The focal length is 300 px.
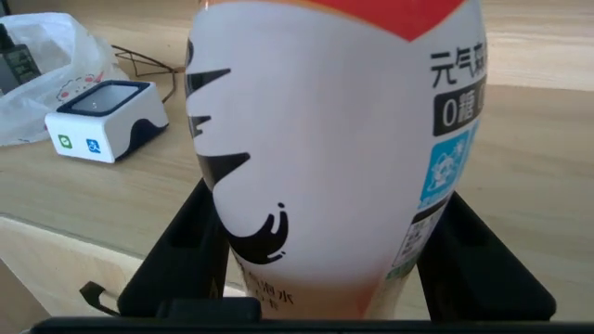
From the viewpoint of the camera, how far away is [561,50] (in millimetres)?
456

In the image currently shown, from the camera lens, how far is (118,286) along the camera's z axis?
0.938 ft

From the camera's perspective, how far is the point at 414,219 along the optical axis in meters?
0.070

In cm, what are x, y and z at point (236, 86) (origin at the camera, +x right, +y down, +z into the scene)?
(-1.2, -1.6, 6.0)

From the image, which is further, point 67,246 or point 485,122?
point 485,122

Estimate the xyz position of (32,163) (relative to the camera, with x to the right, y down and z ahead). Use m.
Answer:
(-0.329, -0.003, 0.379)

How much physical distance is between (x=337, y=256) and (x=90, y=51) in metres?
0.614

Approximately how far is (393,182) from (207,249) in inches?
1.99

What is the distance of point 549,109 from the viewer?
0.443 meters

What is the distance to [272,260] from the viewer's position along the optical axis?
76mm

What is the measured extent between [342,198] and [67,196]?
36.3 cm

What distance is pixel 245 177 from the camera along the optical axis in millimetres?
68

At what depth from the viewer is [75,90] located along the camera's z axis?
464 mm

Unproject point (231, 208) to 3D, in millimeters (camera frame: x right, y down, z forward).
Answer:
(-16, 10, 75)

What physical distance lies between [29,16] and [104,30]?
0.225 m

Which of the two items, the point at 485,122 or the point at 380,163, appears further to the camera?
the point at 485,122

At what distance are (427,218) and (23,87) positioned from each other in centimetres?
55.8

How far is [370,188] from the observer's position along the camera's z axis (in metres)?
0.063

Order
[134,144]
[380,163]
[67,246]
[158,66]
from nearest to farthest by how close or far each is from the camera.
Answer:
[380,163] → [67,246] → [134,144] → [158,66]

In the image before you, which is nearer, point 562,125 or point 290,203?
point 290,203

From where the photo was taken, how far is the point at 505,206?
0.290m

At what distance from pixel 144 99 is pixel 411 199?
41.6cm

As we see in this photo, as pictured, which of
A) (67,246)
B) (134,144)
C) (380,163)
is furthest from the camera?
(134,144)
